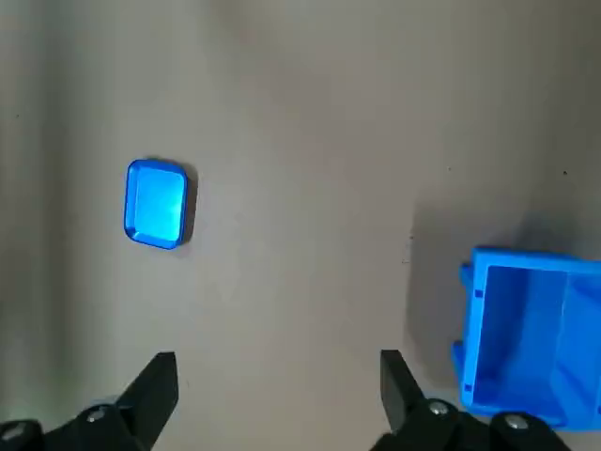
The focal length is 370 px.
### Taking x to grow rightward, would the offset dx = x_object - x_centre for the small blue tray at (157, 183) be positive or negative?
negative

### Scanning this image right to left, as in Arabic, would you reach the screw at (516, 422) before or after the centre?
before

